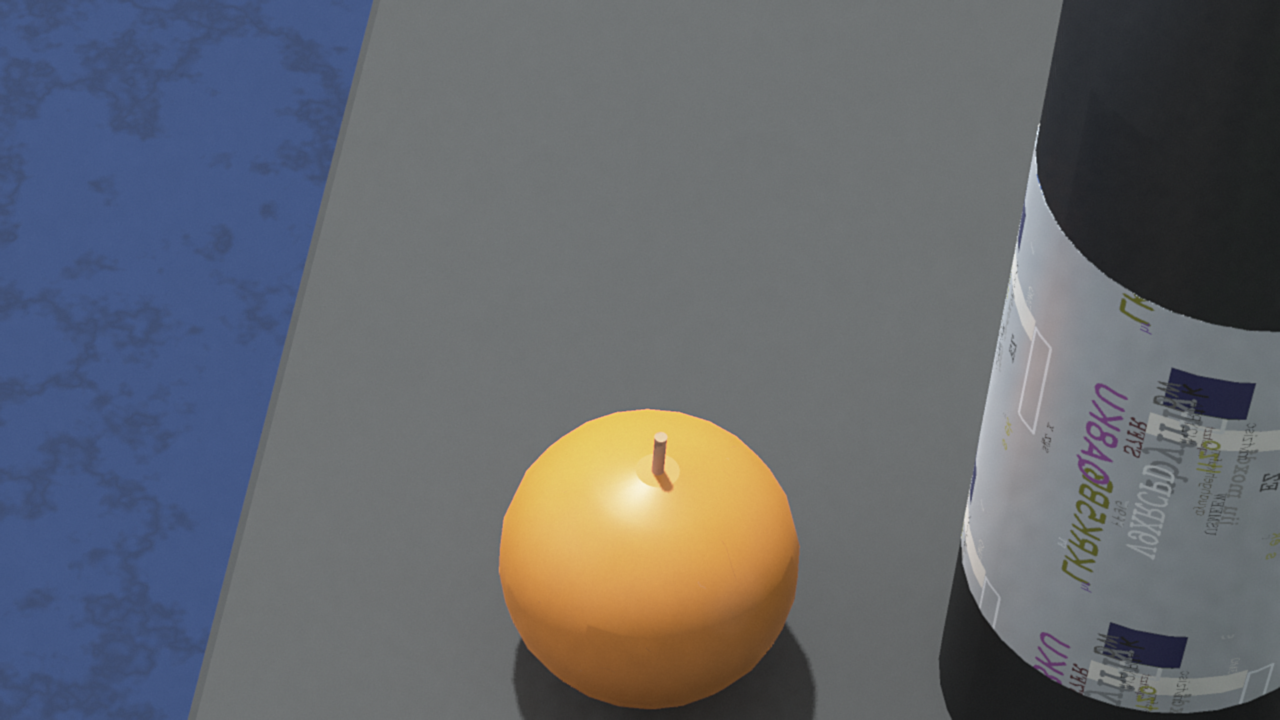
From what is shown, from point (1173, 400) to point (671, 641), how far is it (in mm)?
124

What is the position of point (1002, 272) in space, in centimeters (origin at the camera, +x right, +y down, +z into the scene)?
(8.2, -2.0, 88.1)

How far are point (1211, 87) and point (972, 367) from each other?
0.747ft

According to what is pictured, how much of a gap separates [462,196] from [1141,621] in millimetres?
223

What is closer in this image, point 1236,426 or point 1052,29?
point 1236,426

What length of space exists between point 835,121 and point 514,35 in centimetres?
7.9

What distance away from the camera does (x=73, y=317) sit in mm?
1679

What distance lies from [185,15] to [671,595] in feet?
3.58

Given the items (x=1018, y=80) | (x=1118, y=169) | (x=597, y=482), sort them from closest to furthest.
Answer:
(x=1118, y=169) → (x=597, y=482) → (x=1018, y=80)

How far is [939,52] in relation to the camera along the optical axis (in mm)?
928

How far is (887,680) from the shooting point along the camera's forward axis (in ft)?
2.64

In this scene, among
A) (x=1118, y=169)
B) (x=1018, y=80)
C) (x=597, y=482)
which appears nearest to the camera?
(x=1118, y=169)

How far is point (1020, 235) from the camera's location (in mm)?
709

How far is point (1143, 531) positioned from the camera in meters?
0.71

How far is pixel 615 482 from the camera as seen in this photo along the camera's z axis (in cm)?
76.3

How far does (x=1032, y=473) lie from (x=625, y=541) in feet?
0.27

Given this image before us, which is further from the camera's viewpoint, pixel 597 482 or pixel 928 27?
pixel 928 27

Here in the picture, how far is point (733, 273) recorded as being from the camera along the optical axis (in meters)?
0.88

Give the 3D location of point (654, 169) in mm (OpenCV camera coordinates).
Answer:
(3, -44, 897)

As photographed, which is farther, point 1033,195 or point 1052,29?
point 1052,29

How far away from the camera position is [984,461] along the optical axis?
2.455ft

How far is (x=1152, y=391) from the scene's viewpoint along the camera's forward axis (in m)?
0.69

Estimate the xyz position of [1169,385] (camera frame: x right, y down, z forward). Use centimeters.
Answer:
(9.3, 0.4, 68.4)
